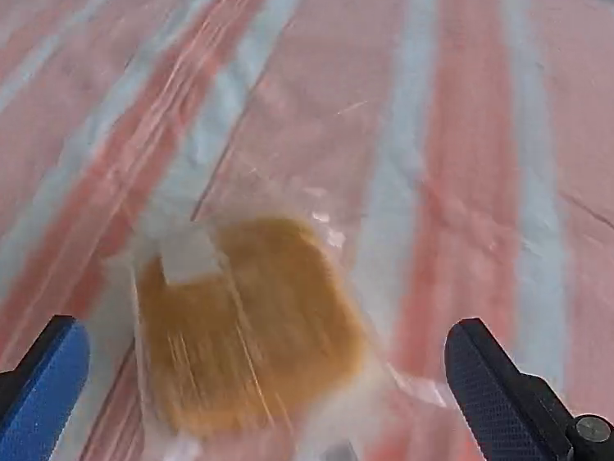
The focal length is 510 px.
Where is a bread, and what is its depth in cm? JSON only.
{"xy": [248, 343], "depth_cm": 15.9}
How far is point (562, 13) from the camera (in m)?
0.361
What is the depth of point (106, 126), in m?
0.323
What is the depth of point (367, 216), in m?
0.251
